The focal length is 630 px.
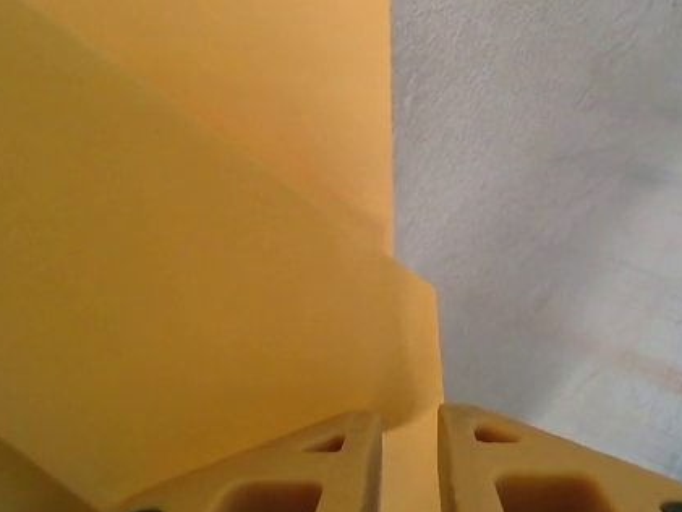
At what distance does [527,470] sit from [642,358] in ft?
0.825

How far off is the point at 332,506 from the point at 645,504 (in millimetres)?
31

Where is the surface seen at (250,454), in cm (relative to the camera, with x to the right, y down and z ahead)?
(-1.1, 2.4, 8.0)

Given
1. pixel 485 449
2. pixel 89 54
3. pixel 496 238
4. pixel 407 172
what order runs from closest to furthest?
1. pixel 89 54
2. pixel 485 449
3. pixel 407 172
4. pixel 496 238

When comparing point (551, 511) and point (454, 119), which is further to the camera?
point (454, 119)

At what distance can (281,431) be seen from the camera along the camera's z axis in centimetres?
8.4

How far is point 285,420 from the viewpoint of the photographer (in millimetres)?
84

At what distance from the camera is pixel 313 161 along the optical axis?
3.21 inches

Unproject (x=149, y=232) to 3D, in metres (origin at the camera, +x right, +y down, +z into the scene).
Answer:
(-0.019, -0.002, 0.064)

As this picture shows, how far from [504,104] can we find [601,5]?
49mm

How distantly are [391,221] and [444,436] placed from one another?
0.032 metres

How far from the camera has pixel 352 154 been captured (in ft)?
0.284

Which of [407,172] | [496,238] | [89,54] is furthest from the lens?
[496,238]

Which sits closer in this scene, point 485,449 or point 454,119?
point 485,449

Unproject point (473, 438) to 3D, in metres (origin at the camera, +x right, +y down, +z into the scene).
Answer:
(0.017, 0.023, 0.079)

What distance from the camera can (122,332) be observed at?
0.065m

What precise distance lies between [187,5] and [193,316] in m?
0.033

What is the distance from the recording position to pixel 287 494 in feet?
0.246

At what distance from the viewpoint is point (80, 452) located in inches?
2.59

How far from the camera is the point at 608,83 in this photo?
0.163m

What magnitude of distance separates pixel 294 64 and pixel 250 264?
24 millimetres

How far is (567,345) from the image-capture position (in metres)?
0.198
